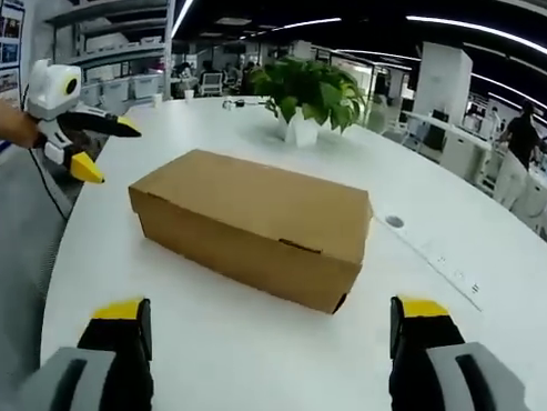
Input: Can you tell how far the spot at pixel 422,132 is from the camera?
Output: 148.8 inches.
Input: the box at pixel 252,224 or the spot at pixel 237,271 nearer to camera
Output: The box at pixel 252,224.
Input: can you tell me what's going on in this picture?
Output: a closed box sits on a big table in an office-like room, with gripper fingers in the foreground, another gripper held at the left and a leafy plant behind.
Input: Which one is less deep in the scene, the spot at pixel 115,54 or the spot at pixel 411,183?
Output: The spot at pixel 411,183.
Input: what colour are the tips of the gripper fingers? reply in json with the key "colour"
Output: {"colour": "yellow"}
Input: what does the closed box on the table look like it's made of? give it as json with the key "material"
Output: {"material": "cardboard"}
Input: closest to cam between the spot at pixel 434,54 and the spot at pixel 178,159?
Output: The spot at pixel 178,159.
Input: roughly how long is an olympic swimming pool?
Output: an olympic swimming pool is 50 metres long.
